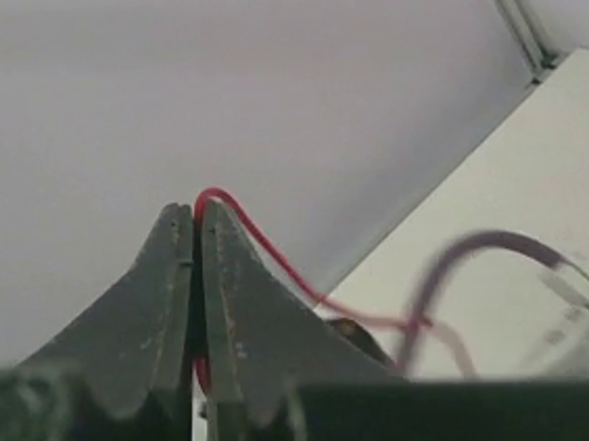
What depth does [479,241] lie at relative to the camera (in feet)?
2.997

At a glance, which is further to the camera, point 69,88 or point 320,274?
point 320,274

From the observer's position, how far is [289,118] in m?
0.966

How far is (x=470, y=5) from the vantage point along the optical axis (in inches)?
41.02

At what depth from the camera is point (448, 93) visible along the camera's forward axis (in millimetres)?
1070

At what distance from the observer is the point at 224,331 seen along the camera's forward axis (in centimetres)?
8.9

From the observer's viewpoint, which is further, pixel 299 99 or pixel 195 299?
pixel 299 99

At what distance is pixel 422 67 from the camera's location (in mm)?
1038

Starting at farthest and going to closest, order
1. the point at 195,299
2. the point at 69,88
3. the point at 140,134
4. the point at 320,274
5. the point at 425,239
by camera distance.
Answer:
1. the point at 320,274
2. the point at 425,239
3. the point at 140,134
4. the point at 69,88
5. the point at 195,299

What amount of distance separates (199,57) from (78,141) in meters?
0.161

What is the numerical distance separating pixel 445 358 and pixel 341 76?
35.2cm

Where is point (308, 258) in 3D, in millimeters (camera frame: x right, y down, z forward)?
(15, 45, 1049)

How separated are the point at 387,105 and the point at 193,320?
959 millimetres

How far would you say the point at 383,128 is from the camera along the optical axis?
1039 millimetres

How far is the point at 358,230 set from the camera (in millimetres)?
1073

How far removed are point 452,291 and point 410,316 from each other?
0.166ft

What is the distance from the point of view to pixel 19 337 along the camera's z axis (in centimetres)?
89.3

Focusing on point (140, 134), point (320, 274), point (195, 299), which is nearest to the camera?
point (195, 299)

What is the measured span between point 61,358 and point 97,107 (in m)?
0.798

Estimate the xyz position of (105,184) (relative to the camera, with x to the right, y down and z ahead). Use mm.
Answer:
(-207, -39, 879)

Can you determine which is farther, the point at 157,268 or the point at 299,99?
the point at 299,99

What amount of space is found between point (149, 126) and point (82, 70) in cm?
10.0

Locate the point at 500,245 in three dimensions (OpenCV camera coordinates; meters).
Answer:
(0.214, 0.024, 0.892)
